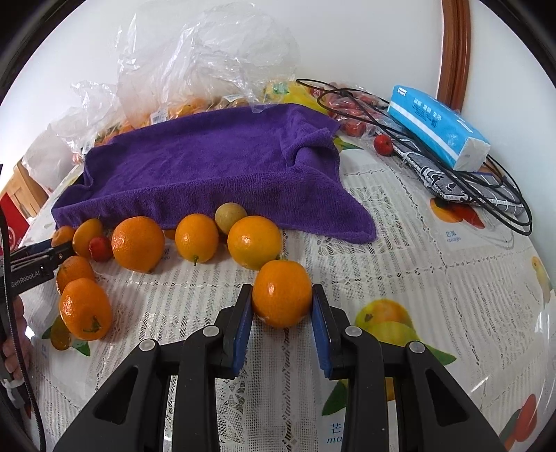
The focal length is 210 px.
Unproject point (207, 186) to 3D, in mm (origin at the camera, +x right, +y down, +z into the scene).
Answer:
(-54, -36, 144)

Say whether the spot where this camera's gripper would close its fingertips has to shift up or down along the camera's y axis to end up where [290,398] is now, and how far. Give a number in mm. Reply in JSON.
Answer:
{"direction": "down", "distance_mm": 45}

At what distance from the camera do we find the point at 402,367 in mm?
58

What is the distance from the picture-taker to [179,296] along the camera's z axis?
0.417 ft

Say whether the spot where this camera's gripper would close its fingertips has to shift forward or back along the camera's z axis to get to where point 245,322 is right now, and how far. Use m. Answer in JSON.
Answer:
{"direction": "back", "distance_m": 0.044}

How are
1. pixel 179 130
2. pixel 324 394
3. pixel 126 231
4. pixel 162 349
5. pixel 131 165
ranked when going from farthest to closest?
pixel 179 130 > pixel 131 165 > pixel 126 231 > pixel 324 394 > pixel 162 349

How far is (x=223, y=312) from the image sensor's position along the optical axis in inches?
3.50

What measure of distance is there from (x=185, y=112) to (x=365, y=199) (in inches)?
13.72

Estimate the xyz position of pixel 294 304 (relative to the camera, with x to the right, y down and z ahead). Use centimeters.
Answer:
(0.6, 3.2, 9.6)

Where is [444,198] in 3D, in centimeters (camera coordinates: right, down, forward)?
(15.5, -3.6, 15.9)

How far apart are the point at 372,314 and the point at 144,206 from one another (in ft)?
0.618

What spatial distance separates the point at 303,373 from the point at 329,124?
27.7cm

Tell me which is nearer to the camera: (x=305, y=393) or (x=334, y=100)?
(x=305, y=393)

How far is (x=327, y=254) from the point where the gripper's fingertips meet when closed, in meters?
0.041

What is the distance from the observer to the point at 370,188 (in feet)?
0.624

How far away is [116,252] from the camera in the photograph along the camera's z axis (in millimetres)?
119

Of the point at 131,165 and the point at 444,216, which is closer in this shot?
the point at 444,216

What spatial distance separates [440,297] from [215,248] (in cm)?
15.9

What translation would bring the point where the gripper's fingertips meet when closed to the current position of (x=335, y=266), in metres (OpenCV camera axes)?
(0.035, -0.017, 0.009)

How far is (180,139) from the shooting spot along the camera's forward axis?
0.936 feet

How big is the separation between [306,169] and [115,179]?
276 millimetres

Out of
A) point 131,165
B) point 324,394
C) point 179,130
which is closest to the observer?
point 324,394

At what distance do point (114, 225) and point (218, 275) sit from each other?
128 millimetres

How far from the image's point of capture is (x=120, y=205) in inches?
5.88

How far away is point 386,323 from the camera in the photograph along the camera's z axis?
110mm

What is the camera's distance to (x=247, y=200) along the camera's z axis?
0.148 metres
